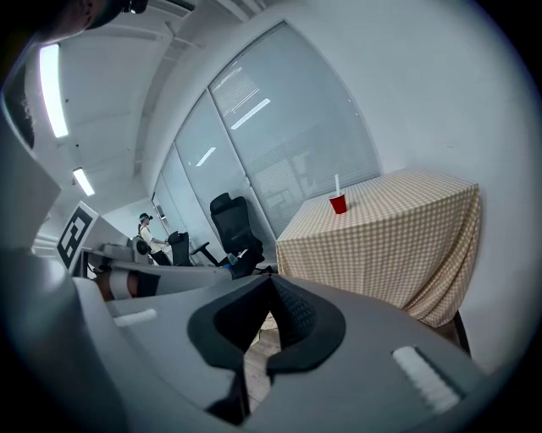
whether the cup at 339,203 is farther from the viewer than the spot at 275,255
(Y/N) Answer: N
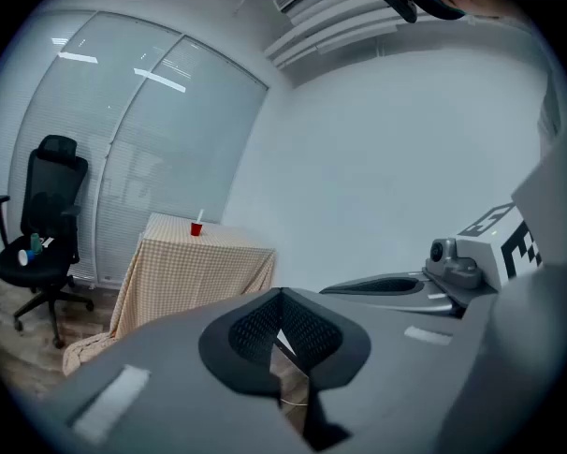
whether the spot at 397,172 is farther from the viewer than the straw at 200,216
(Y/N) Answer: N
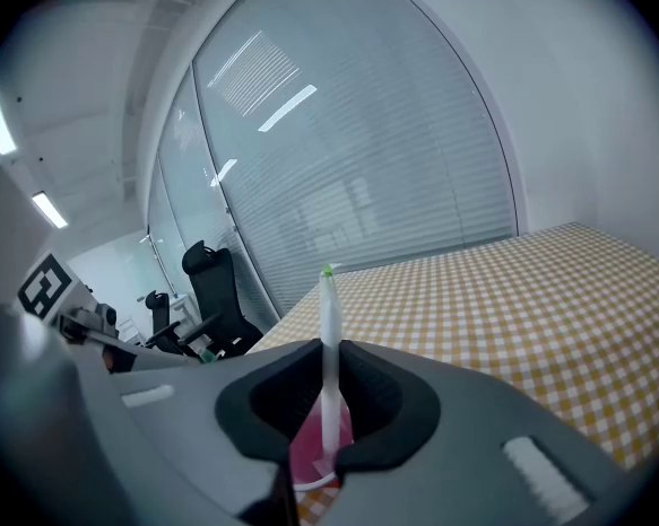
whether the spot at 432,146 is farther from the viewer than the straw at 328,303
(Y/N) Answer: Y
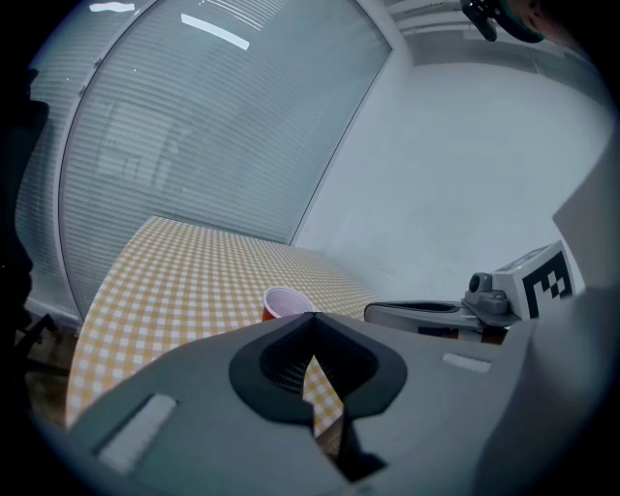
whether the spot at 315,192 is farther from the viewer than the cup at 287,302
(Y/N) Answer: Y
